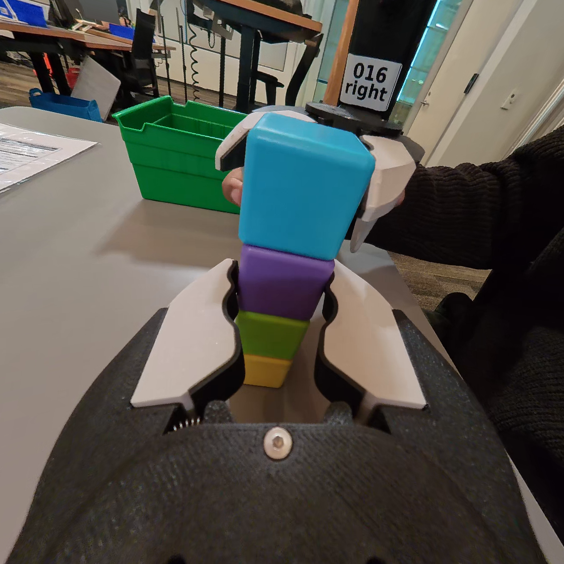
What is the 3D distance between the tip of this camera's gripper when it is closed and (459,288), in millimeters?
2020

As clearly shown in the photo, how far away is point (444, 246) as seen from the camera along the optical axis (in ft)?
0.982

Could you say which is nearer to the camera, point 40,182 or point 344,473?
point 344,473

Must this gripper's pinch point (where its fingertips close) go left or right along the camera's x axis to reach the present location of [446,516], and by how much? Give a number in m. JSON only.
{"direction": "right", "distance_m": 0.030}

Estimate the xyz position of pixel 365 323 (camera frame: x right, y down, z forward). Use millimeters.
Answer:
(30, 15, 86)

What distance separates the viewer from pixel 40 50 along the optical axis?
1.697 metres

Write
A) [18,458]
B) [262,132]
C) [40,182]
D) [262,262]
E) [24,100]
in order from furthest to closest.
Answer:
[24,100], [40,182], [18,458], [262,262], [262,132]

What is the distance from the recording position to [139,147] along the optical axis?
29.3 centimetres

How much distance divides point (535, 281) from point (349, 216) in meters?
0.296

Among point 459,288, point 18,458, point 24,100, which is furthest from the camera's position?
point 24,100

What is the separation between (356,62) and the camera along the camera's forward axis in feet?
0.559

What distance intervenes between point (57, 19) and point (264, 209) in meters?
4.938

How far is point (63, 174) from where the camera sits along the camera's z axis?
1.151 ft

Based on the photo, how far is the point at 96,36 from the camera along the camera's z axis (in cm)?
248.3

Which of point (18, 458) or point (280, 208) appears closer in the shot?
point (280, 208)

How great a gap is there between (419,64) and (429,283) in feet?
11.368

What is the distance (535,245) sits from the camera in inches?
10.86

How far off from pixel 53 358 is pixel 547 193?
47.7 centimetres

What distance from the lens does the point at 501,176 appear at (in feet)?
0.890

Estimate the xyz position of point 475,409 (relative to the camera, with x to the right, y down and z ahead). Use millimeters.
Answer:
(49, 32, 60)

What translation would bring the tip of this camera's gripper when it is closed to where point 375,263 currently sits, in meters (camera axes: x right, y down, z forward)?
(0.140, -0.018, 0.206)

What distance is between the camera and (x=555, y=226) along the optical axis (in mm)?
258

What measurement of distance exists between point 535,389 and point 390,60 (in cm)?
29.6

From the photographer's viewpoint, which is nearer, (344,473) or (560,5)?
(344,473)

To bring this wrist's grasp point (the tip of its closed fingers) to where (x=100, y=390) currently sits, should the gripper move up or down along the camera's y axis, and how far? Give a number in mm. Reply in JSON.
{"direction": "down", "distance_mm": 39}

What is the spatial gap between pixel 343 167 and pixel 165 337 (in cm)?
8.1

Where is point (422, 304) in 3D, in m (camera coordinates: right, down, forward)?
(0.875, 0.140, 1.469)
